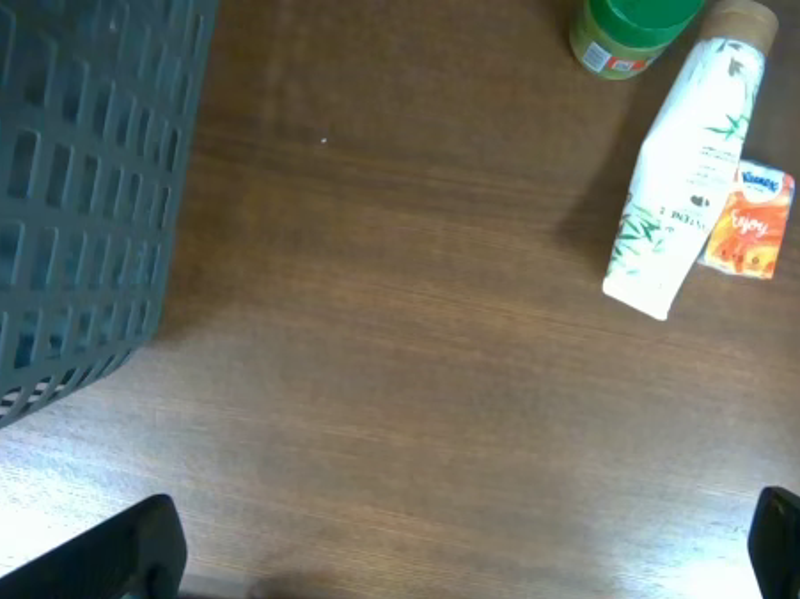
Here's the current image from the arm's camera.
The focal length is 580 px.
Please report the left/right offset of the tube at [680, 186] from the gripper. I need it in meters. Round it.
Right 0.14 m.
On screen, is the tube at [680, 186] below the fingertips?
No.
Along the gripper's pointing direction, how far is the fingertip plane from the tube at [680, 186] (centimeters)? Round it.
32 cm.
